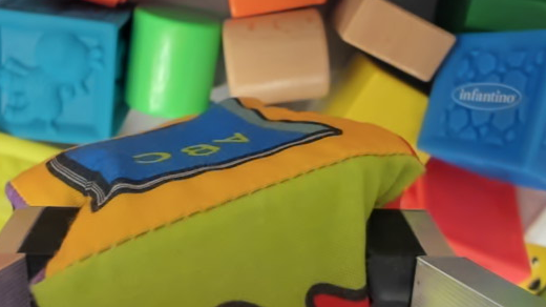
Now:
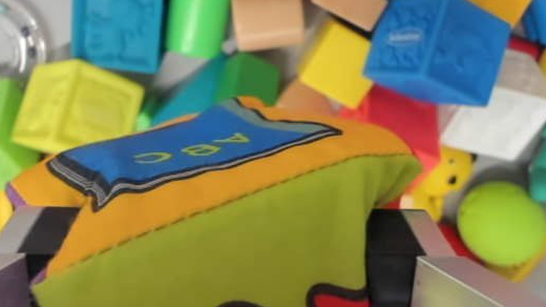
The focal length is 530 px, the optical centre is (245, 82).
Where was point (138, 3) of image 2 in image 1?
[79, 44]
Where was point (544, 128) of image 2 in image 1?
out of view
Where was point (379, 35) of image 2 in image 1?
[442, 88]
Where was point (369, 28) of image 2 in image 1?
[426, 78]
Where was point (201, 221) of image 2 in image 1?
moved
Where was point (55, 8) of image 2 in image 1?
out of view
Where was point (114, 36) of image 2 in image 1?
[46, 93]
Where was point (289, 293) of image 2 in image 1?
moved
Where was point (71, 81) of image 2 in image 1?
out of view
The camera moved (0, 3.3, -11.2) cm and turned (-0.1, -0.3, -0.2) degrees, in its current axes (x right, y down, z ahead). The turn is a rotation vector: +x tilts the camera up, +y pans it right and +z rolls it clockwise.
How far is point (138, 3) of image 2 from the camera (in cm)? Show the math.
In image 1: (79, 44)
Lens distortion: small
With the camera's turn undone = (79, 44) rotated by (0.1, 0.3, 0.2) degrees = (82, 43)
Disparity in x = 82 - 138 = -56 px
Pixels from centre = 82 - 245 = -163 px
Depth = (focal length * move right - pixels from centre * move ahead) / disparity = (530 * 0 - (-163) * (-11.2)) / (-56) = (0 - 1825.6) / (-56) = -1825.6 / (-56) = 32.6 cm
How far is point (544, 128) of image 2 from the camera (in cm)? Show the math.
In image 1: out of view, so can't triangulate
Estimated depth ~ 39.7 cm
